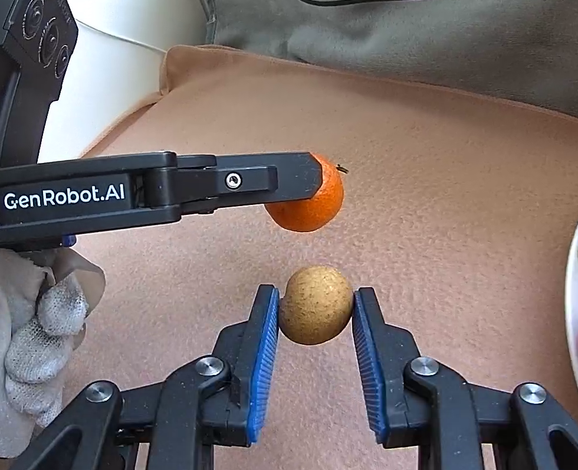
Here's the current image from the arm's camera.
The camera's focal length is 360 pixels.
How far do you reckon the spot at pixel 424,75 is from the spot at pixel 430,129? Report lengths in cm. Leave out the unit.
4.5
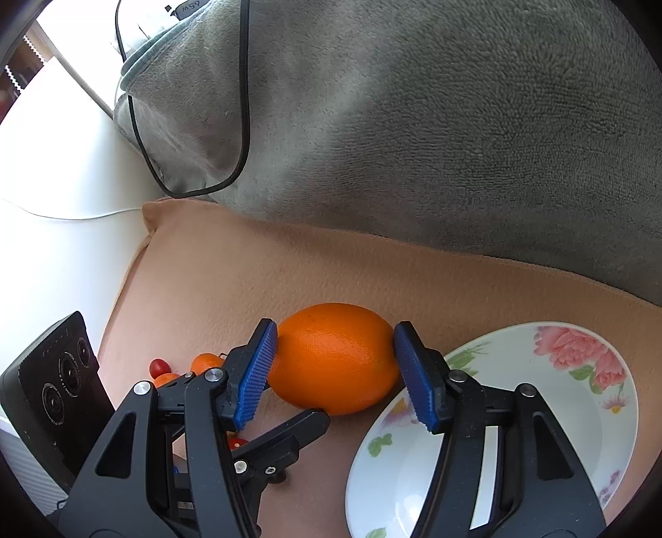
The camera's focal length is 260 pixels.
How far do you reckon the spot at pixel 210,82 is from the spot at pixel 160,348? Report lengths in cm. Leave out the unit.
27.1
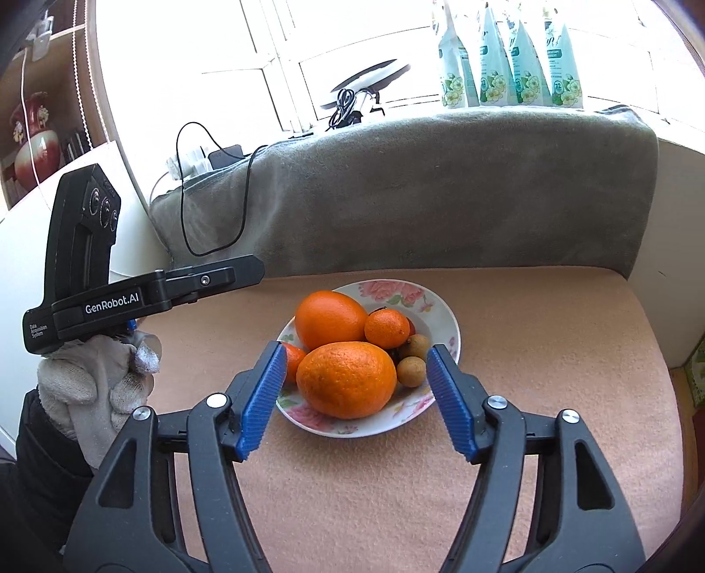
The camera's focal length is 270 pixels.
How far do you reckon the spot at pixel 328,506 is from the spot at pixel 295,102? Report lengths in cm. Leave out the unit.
119.5
